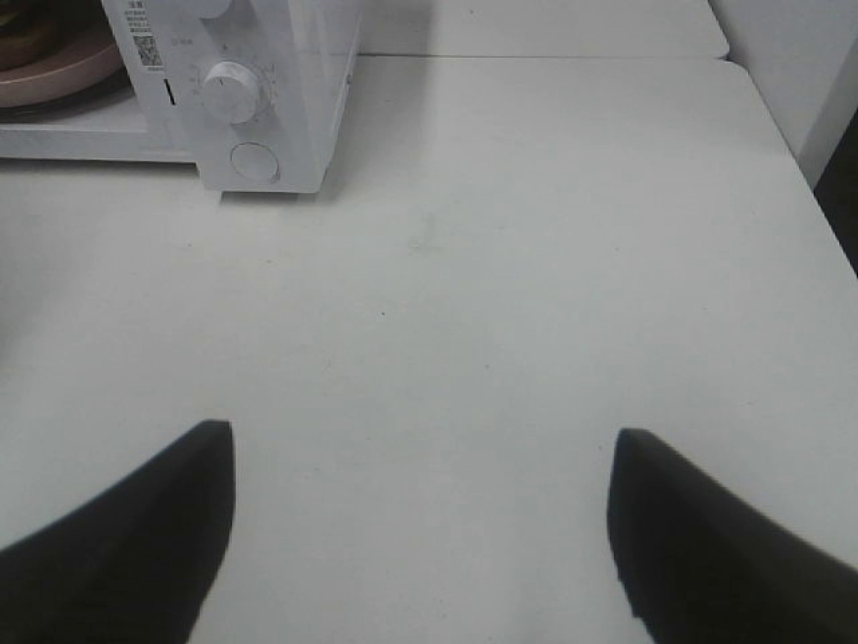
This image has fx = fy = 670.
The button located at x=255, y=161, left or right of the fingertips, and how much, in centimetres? left 12.3cm
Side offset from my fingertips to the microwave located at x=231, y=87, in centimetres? left 12.3cm
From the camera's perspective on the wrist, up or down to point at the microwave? up
